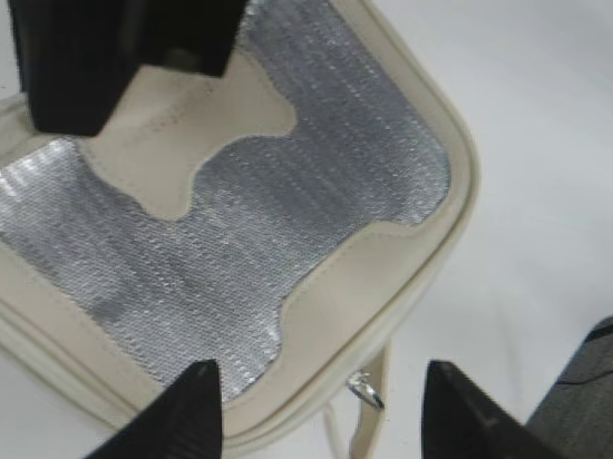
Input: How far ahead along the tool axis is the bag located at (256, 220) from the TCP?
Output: 0.081 metres along the approach axis.
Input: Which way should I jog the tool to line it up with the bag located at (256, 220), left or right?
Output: Hmm, left.
